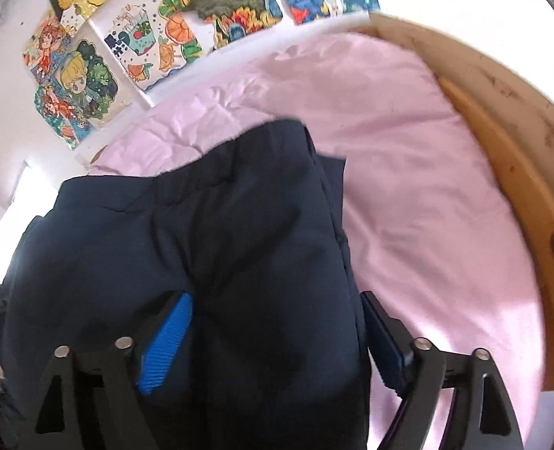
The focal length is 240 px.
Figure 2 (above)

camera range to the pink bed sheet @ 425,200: 189 millimetres.
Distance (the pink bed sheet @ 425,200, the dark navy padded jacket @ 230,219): 176 millimetres.
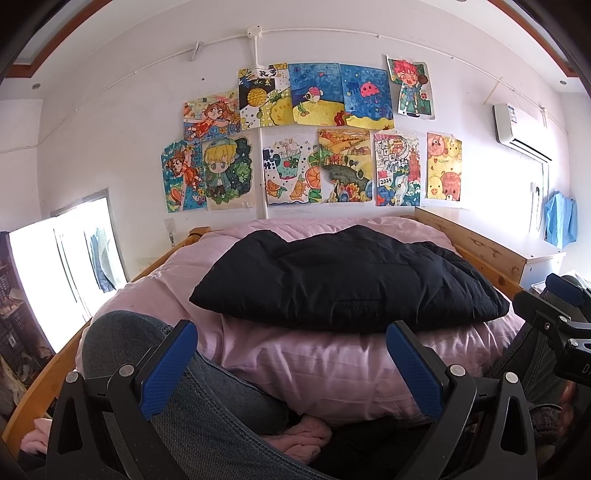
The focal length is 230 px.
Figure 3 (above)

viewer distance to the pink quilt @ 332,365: 286 millimetres.
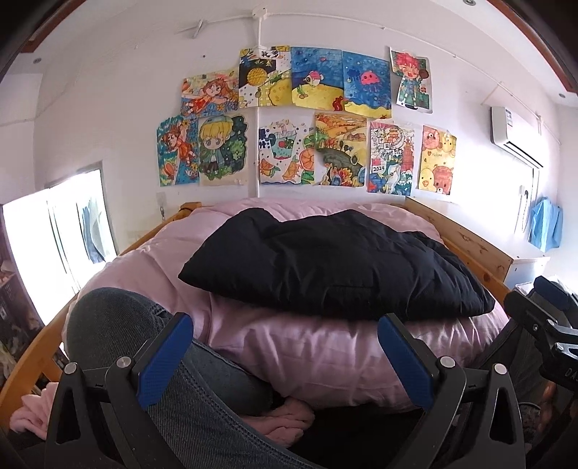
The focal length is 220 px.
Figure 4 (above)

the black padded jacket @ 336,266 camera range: 275 millimetres.
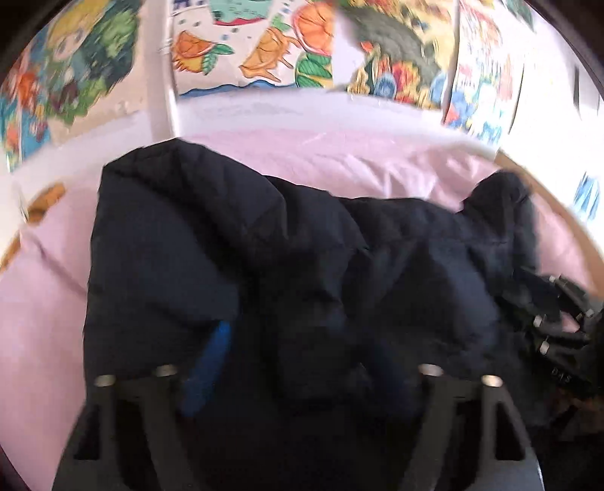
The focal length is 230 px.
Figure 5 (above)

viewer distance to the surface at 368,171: 283 millimetres.
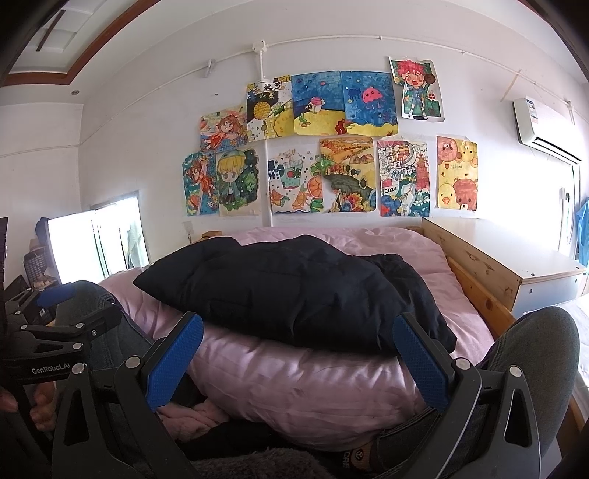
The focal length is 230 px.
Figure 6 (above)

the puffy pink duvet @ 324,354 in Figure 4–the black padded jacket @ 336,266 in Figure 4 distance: 123 millimetres.
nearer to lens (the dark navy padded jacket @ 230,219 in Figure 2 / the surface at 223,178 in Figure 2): The dark navy padded jacket @ 230,219 in Figure 2.
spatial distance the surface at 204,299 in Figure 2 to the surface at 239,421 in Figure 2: 57 millimetres.
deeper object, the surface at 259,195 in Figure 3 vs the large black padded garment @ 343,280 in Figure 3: The surface at 259,195 in Figure 3.
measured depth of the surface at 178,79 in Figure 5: 248 millimetres.
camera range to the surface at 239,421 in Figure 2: 63 millimetres.
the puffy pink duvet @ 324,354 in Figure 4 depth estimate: 281 millimetres.
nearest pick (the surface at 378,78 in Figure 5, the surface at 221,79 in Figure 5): The surface at 221,79 in Figure 5.
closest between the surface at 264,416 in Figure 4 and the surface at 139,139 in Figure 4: The surface at 264,416 in Figure 4.
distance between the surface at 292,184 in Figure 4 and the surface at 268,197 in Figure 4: 130 millimetres.
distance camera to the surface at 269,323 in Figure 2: 80 millimetres.
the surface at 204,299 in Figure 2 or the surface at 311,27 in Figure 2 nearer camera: The surface at 204,299 in Figure 2.
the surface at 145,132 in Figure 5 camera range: 301 millimetres.
